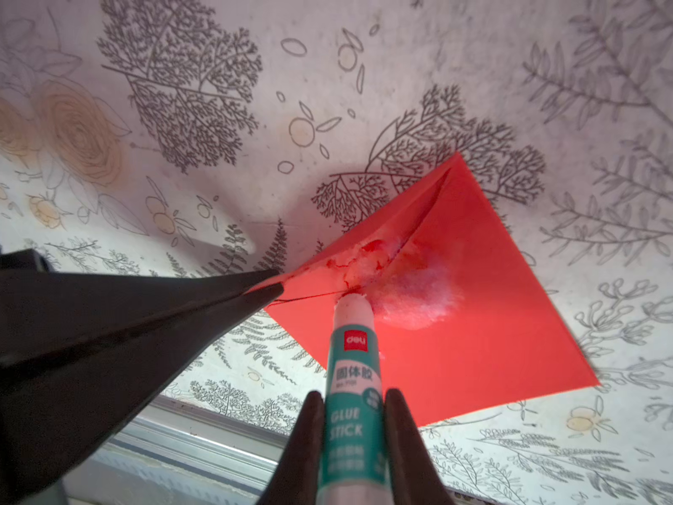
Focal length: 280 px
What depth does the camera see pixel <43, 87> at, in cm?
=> 10.7 cm.
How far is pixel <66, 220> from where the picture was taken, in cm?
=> 13.9 cm.
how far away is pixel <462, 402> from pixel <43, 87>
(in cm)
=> 22.9 cm.
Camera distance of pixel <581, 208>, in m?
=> 0.094 m.
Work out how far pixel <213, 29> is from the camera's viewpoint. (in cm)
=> 8.8 cm.
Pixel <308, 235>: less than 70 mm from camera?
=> No.
